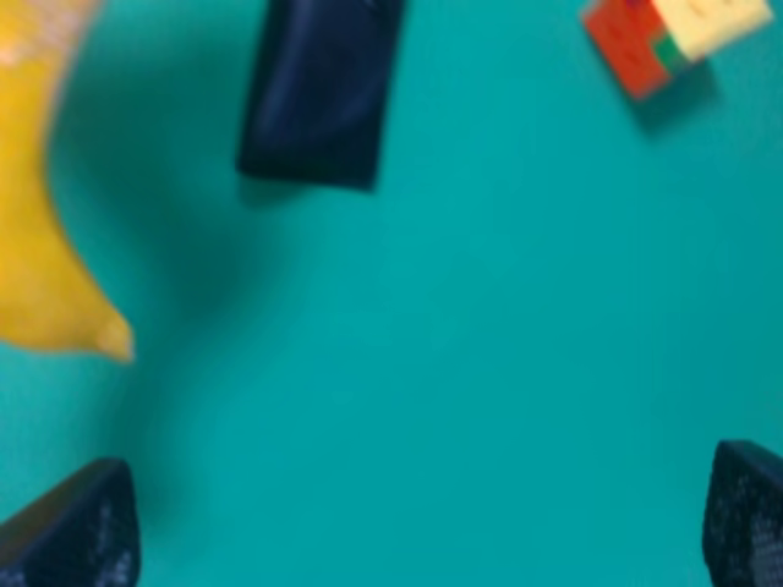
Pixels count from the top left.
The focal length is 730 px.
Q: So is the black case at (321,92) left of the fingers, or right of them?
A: left
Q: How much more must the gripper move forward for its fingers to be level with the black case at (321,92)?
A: about 24.9 cm
